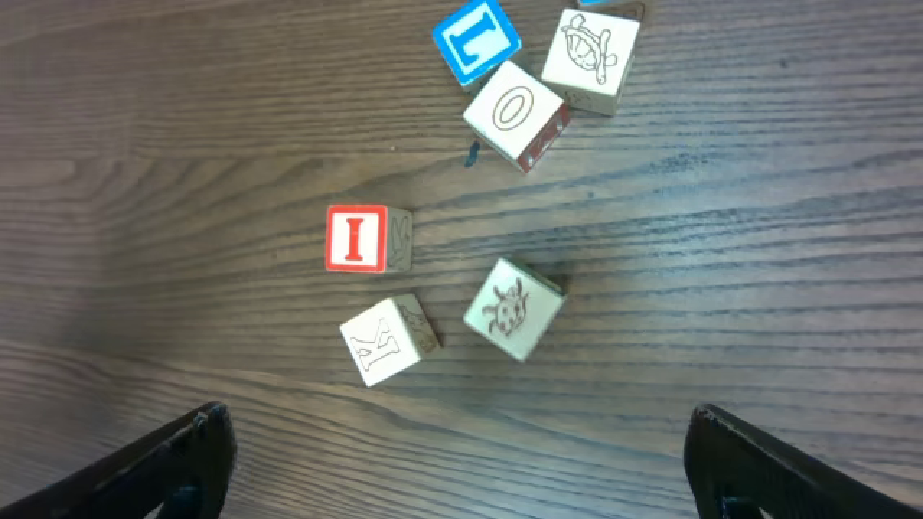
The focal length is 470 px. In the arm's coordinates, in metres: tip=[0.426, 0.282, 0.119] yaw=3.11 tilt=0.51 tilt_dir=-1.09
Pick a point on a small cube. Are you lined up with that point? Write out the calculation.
Small cube: at (517, 303)
Where the gripper would land: (521, 349)
Offset right in the image ≈ -0.002 m
Offset up in the image ≈ 0.019 m
Image right, in the arm's axes = (cos(yaw), sin(yaw)) = (cos(3.11), sin(3.11)) = (-1.000, 0.032)
Image up, in the arm's axes = (-sin(yaw), cos(yaw)) = (-0.032, -1.000)
Move = offset right * image right + offset up * image up = -0.002 * (-1.000, 0.032) + 0.019 * (-0.032, -1.000) = (0.001, -0.019) m
Goal = tip + move = (0.426, 0.282) + (0.001, -0.019) = (0.427, 0.263) m
Distance to move = sqrt(0.001^2 + (-0.019)^2) = 0.019 m
Lined up (within 0.02 m)? 0.019 < 0.02, so yes
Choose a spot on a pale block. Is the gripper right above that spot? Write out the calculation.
Pale block: at (517, 116)
Where the gripper would land: (521, 349)
Offset right in the image ≈ -0.002 m
Offset up in the image ≈ 0.093 m
Image right, in the arm's axes = (cos(yaw), sin(yaw)) = (cos(3.11), sin(3.11)) = (-1.000, 0.032)
Image up, in the arm's axes = (-sin(yaw), cos(yaw)) = (-0.032, -1.000)
Move = offset right * image right + offset up * image up = -0.002 * (-1.000, 0.032) + 0.093 * (-0.032, -1.000) = (-0.001, -0.093) m
Goal = tip + move = (0.426, 0.282) + (-0.001, -0.093) = (0.425, 0.189) m
Distance to move = sqrt((-0.001)^2 + (-0.093)^2) = 0.093 m
Lined up (within 0.02 m)? 0.093 >= 0.02, so no
